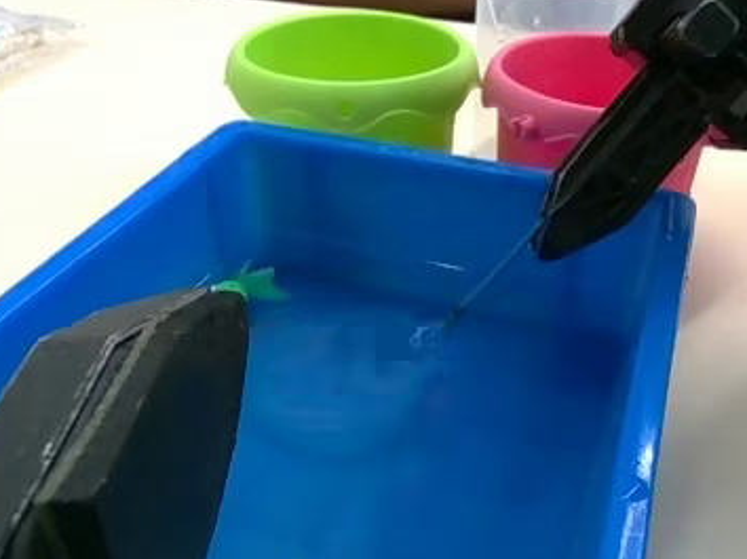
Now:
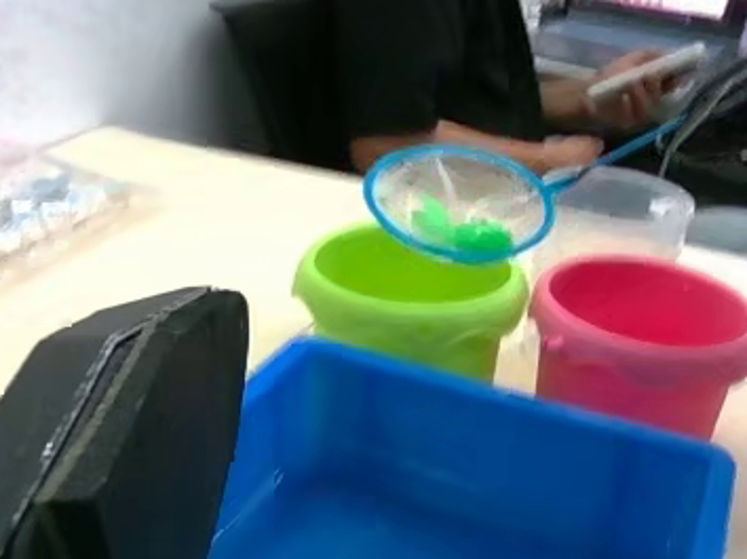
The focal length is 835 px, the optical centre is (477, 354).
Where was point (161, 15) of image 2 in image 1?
out of view
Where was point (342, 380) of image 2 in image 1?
[284, 165]
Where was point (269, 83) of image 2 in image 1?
out of view
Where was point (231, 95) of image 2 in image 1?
out of view
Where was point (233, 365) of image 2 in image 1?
on the gripper
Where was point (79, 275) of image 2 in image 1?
out of view
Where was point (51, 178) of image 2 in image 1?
out of view
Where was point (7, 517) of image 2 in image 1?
on the gripper
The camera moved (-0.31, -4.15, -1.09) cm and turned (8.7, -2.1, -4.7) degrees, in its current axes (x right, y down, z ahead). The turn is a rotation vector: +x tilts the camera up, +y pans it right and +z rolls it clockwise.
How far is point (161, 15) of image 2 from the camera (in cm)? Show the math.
In image 1: out of view, so can't triangulate
Depth by eye ≈ 87.6 cm
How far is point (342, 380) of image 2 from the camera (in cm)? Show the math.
In image 1: (284, 165)
Lens distortion: small
Without the rotation = (284, 165) rotated by (-8.7, 2.1, 4.7) degrees = (331, 282)
Parallax in y = 282 − 380 = -98 px
Pixels from centre = 282 − 354 = -72 px
Depth = (focal length × move down − pixels from centre × move ahead) ÷ parallax = (835 × (-4.15) − (-72) × (-1.09)) ÷ (-98) = (-3465.25 − 78.48) ÷ (-98) = -3543.73 ÷ (-98) = 36.2 cm
